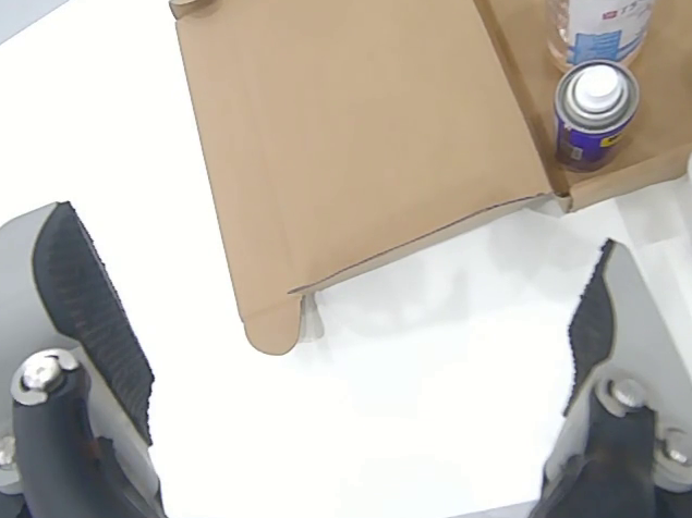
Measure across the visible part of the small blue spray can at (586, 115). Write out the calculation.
True span ≈ 4.3 cm
Opposite edges: (555, 115), (635, 115)
Apparent span = 635 - 555 = 80 px
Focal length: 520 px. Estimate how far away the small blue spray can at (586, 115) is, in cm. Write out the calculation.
Distance from the camera = focal length × true span / apparent span = 520 × 4.3 / 80 = 27.9 cm
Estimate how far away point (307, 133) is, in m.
0.425
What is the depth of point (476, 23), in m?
0.352
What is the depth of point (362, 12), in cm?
40.3
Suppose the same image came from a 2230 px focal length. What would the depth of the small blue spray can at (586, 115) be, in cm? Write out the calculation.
Distance from the camera = focal length × true span / apparent span = 2230 × 4.3 / 80 = 119.9 cm
